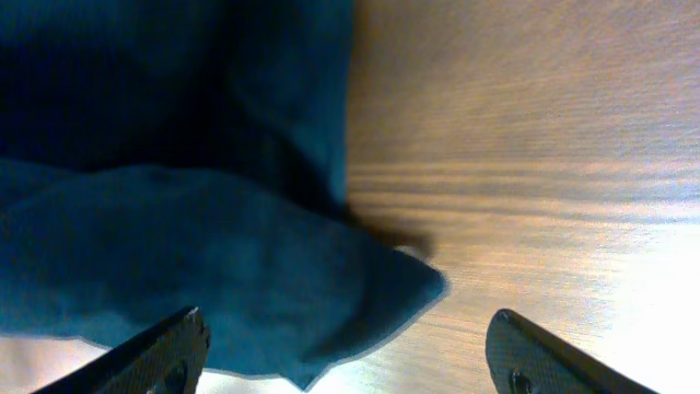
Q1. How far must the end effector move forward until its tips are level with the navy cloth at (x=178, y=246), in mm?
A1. 67 mm

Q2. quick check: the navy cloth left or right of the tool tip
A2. Left

